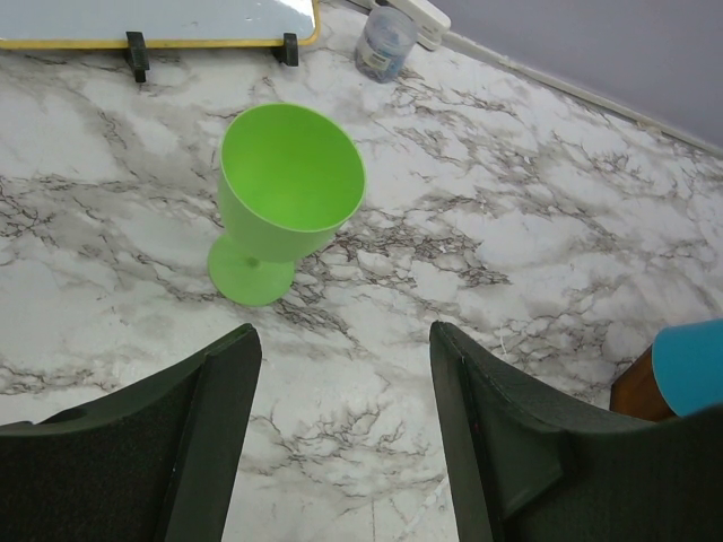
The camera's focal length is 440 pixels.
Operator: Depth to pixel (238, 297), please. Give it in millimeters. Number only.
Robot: 375
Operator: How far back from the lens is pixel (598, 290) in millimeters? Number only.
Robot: 546
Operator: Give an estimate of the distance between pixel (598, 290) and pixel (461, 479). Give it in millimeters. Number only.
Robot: 515
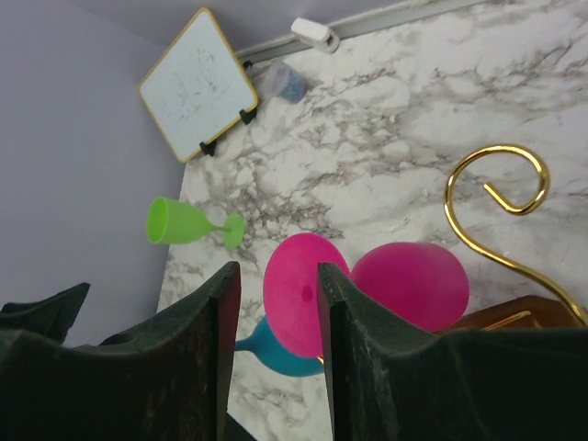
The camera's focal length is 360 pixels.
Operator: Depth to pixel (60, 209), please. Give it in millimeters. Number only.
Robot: 794
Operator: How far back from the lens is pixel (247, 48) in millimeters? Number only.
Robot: 800
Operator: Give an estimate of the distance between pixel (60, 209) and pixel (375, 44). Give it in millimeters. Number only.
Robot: 731
